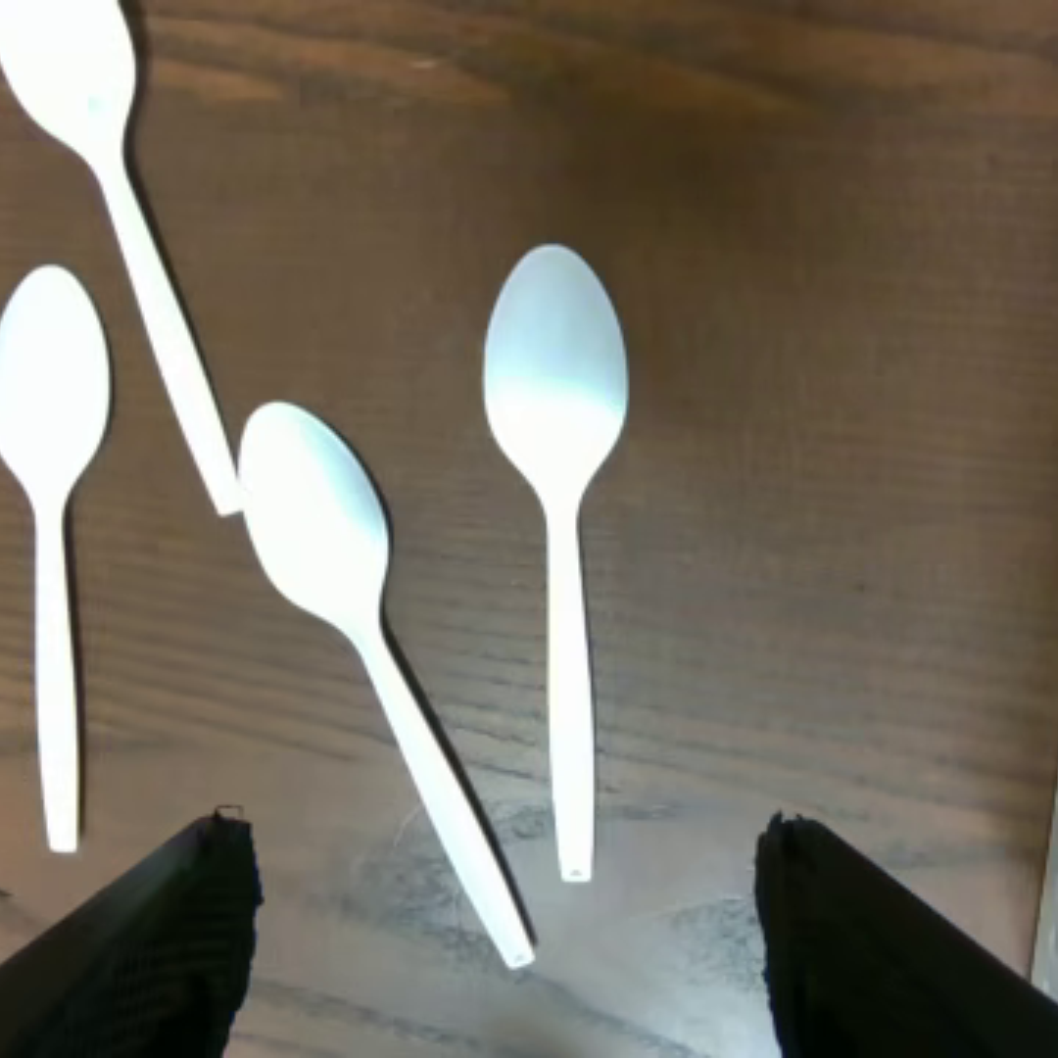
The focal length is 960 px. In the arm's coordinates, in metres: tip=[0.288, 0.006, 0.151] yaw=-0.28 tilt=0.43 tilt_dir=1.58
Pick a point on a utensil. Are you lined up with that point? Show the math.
Utensil: at (556, 342)
Going straight down, the gripper lands at: (568, 628)
Error right in the image ≈ -0.003 m
Error up in the image ≈ 0.076 m
Image right, in the arm's axes = (cos(yaw), sin(yaw)) = (cos(-0.28), sin(-0.28)) = (0.961, -0.276)
Image up, in the arm's axes = (-sin(yaw), cos(yaw)) = (0.276, 0.961)
Move = error right · image right + error up · image up = -0.003 · (0.961, -0.276) + 0.076 · (0.276, 0.961) = (0.018, 0.074) m
Goal = tip + move = (0.288, 0.006) + (0.018, 0.074) = (0.306, 0.080) m
Distance to move = √(0.018² + 0.074²) = 0.076 m
Lined up (within 0.02 m)? 0.076 ≥ 0.02, so no
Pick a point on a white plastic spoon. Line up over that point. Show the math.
White plastic spoon: at (48, 383)
Going straight down, the gripper lands at: (568, 628)
Error right in the image ≈ -0.148 m
Error up in the image ≈ 0.066 m
Image right, in the arm's axes = (cos(yaw), sin(yaw)) = (cos(-0.28), sin(-0.28)) = (0.961, -0.276)
Image up, in the arm's axes = (-sin(yaw), cos(yaw)) = (0.276, 0.961)
Move = error right · image right + error up · image up = -0.148 · (0.961, -0.276) + 0.066 · (0.276, 0.961) = (-0.124, 0.104) m
Goal = tip + move = (0.288, 0.006) + (-0.124, 0.104) = (0.164, 0.110) m
Distance to move = √((-0.124)² + 0.104²) = 0.162 m
Lined up to begin with (within 0.02 m)? 0.162 ≥ 0.02, so no
